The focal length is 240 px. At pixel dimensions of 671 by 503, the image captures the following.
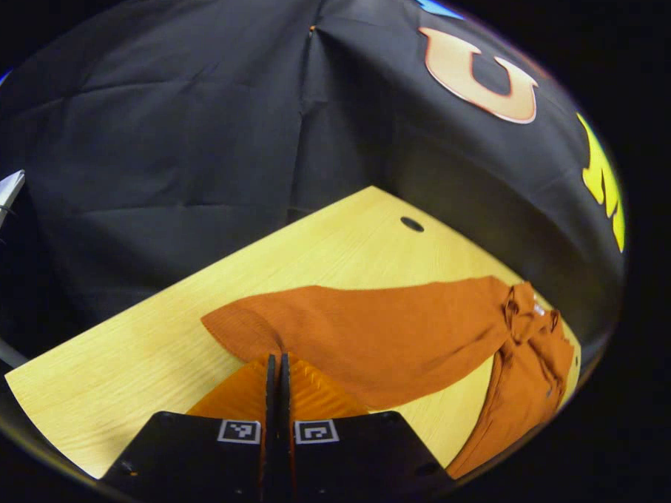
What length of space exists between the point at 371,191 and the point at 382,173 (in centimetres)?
6.8

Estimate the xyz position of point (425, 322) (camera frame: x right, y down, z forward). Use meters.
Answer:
(0.094, 0.078, 0.220)

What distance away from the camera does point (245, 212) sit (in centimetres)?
53.9

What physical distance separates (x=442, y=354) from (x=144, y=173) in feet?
1.925

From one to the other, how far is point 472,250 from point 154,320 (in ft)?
1.789

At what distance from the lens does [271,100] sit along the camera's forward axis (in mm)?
405

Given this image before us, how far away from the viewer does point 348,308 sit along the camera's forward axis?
0.206 metres

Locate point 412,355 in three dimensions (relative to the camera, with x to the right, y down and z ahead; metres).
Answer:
(0.072, 0.099, 0.181)

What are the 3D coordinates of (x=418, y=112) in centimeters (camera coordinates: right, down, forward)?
(19.2, -32.3, 39.4)

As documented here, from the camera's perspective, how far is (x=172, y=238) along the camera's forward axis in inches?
18.22

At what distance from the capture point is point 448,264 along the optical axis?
35.5 centimetres

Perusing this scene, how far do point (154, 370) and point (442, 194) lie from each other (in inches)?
22.81

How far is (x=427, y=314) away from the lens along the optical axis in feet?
0.757

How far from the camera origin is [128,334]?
10.9 cm

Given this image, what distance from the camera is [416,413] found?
0.448 feet

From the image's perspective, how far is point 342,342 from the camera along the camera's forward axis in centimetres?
17.4

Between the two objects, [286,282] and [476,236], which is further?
[476,236]

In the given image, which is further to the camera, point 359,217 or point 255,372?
point 359,217

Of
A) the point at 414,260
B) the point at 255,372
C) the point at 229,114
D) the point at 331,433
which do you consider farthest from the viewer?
the point at 229,114

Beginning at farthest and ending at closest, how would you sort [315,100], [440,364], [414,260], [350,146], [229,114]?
[350,146] → [315,100] → [229,114] → [414,260] → [440,364]

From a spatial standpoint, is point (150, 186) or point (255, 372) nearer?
point (255, 372)

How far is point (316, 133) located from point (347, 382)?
0.560 m

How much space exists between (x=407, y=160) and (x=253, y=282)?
1.506 ft
